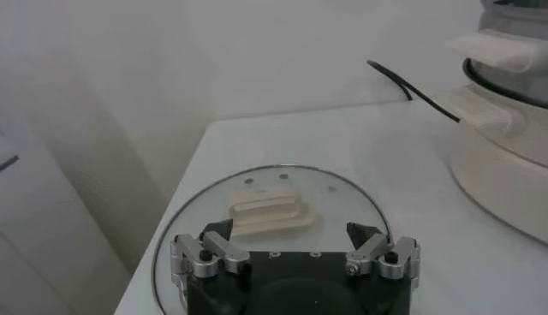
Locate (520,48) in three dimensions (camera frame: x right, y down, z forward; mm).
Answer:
(206, -93, 235)

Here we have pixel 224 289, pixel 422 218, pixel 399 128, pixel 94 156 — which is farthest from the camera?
pixel 94 156

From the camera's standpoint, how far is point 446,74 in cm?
59.2

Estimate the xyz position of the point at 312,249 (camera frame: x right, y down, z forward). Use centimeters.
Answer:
(4.3, 10.3, 32.1)

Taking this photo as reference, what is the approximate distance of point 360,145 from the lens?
493 mm

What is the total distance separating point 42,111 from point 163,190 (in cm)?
33.4

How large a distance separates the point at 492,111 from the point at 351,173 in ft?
0.65

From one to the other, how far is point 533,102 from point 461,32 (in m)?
0.38

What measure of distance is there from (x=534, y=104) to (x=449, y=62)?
386mm

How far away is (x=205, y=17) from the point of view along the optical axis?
0.54 m

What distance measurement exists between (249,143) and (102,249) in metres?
0.46

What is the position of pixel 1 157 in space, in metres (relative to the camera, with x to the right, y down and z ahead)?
(-0.454, -0.002, 0.462)

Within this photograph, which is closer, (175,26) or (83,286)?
(175,26)

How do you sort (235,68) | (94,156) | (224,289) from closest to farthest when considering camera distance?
(224,289) → (235,68) → (94,156)

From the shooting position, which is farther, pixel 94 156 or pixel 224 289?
pixel 94 156

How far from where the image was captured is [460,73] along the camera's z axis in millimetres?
591

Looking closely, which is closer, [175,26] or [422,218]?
[422,218]

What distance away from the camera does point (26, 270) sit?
47.4 centimetres

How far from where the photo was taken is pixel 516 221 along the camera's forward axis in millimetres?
298

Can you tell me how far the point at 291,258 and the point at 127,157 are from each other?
2.252 feet

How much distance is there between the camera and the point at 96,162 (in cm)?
73.2

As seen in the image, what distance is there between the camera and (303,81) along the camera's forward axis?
0.60m

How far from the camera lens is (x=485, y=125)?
274 millimetres
